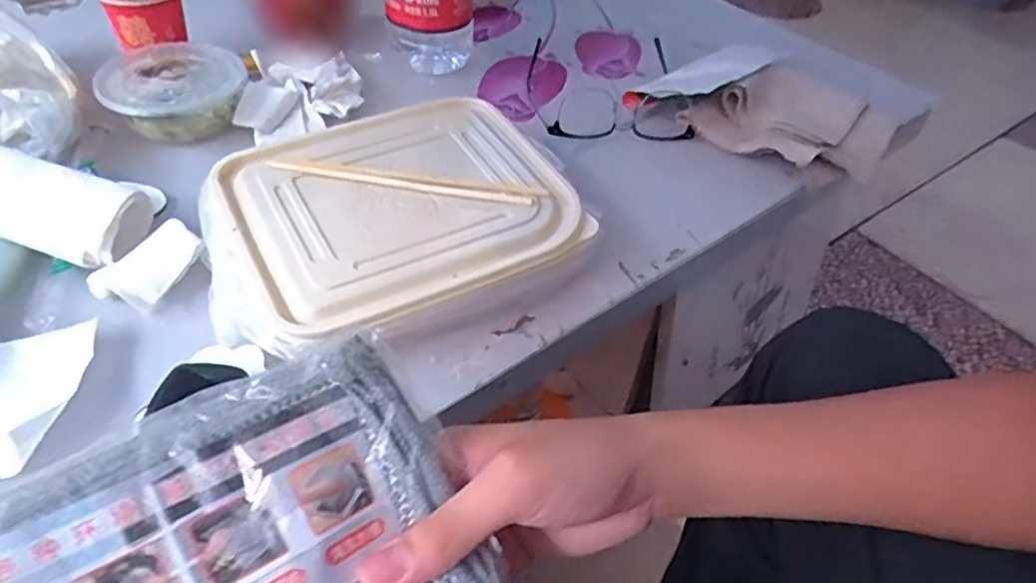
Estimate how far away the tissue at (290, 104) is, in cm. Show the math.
Edges: (231, 121), (362, 83)
Actual span ≈ 12.0 cm
Span in pixels = √((362 - 231)² + (121 - 83)²) = 136 px
Focal length ≈ 660 px
Depth = focal length × actual span / span in pixels = 660 × 12.0 / 136 = 58.2 cm
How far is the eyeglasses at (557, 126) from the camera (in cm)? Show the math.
Edges: (537, 41), (693, 137)
Actual span ≈ 17.7 cm
Span in pixels = √((693 - 537)² + (137 - 41)²) = 183 px
Depth = focal length × actual span / span in pixels = 660 × 17.7 / 183 = 63.8 cm
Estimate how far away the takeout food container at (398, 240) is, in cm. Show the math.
Edges: (210, 320), (595, 218)
Actual span ≈ 28.1 cm
Span in pixels = √((595 - 210)² + (320 - 218)²) = 398 px
Depth = focal length × actual span / span in pixels = 660 × 28.1 / 398 = 46.6 cm
